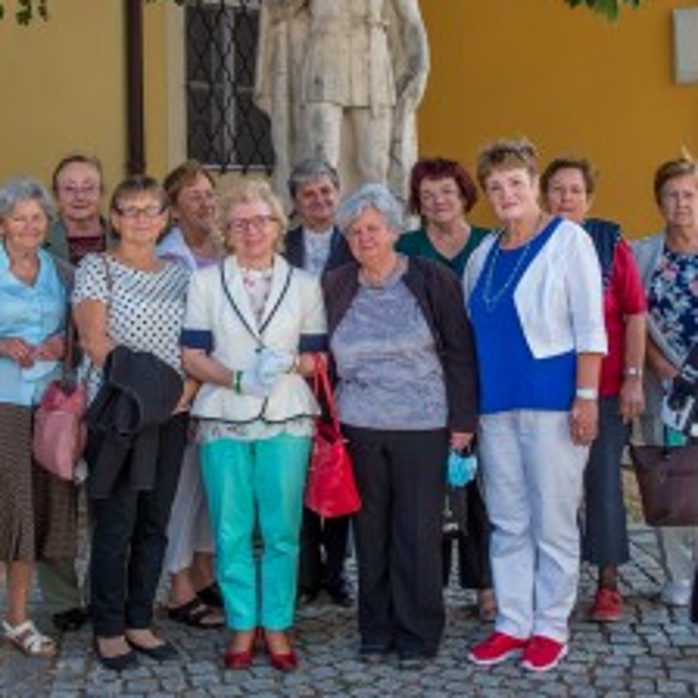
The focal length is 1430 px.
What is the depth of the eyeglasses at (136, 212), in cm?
441.4
